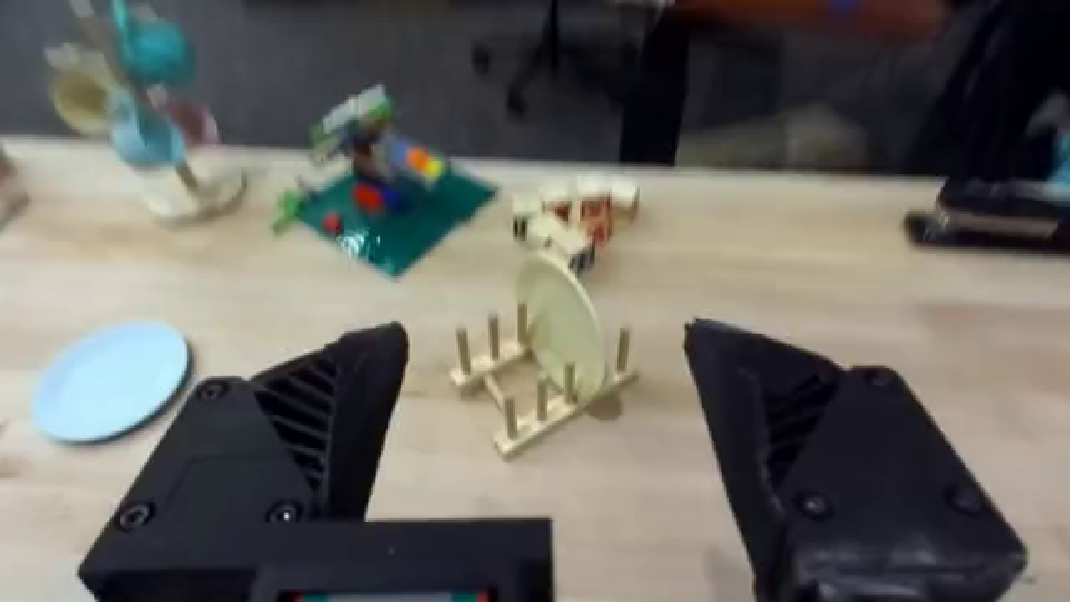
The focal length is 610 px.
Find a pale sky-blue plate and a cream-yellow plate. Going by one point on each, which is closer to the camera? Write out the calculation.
Pale sky-blue plate: at (109, 383), depth ≈ 49.7 cm
Cream-yellow plate: at (562, 318), depth ≈ 43.9 cm
Comparison: 43.9 < 49.7
Answer: cream-yellow plate
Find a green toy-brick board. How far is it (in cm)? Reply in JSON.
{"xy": [388, 239], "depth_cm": 60.4}
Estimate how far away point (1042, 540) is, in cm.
40.8
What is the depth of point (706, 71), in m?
2.455
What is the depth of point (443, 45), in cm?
271.4
